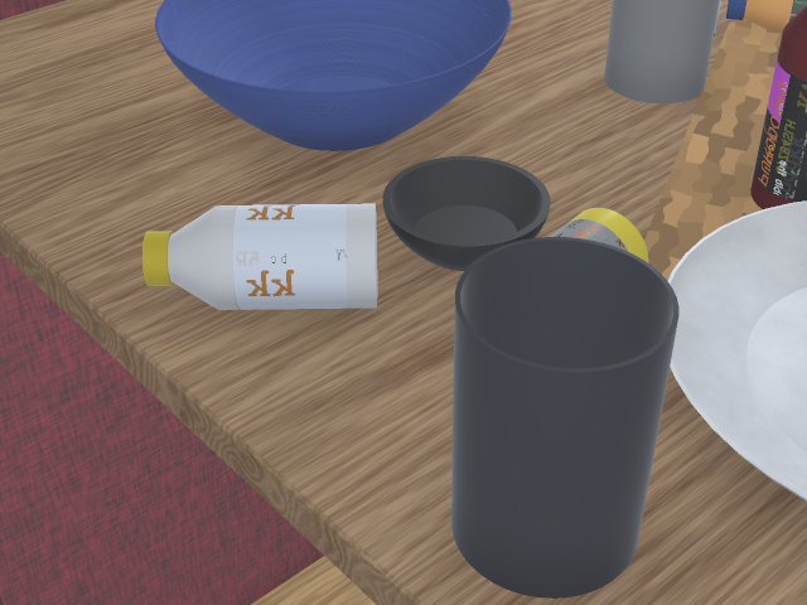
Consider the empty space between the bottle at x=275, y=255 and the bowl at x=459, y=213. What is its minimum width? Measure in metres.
0.008
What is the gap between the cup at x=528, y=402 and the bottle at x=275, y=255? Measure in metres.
0.117
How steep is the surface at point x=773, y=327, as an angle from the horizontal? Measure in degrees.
0
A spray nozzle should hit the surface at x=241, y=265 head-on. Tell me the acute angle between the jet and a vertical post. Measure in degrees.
63
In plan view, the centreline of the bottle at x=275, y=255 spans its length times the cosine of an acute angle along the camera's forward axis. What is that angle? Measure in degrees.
90
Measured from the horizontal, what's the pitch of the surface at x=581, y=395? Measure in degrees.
90
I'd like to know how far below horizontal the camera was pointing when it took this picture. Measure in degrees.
38
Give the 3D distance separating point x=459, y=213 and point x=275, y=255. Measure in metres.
0.143
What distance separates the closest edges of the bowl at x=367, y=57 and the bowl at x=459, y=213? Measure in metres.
0.036
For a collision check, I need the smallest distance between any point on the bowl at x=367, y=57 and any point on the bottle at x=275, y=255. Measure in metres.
0.080
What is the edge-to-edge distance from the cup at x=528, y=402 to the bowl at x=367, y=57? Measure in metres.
0.237
